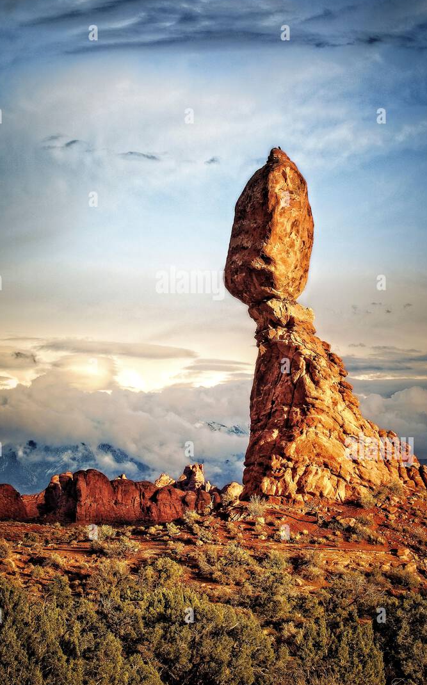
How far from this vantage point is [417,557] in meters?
32.5

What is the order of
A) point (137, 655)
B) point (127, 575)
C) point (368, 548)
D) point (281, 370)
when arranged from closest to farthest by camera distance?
point (137, 655)
point (127, 575)
point (368, 548)
point (281, 370)

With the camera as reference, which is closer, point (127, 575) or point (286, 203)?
point (127, 575)

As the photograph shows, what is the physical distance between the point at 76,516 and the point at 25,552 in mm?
7643

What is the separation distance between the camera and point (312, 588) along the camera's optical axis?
1134 inches

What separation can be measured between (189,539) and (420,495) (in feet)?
42.5

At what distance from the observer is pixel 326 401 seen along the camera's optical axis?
37.6 metres

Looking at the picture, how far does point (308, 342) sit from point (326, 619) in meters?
16.6

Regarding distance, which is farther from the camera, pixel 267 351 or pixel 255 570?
pixel 267 351

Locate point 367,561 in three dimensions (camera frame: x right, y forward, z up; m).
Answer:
(6.47, 31.47, -9.22)

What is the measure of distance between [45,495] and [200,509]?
826 centimetres

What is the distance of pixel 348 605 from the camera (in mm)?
27190

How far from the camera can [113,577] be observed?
27.3 m

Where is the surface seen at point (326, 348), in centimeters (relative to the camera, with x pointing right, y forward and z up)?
(627, 4105, -32)

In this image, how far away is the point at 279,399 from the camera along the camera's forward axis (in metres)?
38.6

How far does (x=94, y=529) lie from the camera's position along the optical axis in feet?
109

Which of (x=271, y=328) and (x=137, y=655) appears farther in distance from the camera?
(x=271, y=328)

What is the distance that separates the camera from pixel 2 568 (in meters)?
27.4

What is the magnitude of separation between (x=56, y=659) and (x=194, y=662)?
466 centimetres

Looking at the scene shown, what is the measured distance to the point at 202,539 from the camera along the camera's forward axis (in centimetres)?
3238

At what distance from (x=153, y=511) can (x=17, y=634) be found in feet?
54.8

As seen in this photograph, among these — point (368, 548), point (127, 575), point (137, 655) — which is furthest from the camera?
point (368, 548)

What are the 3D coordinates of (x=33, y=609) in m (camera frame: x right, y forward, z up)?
(-5.56, 22.78, -8.23)
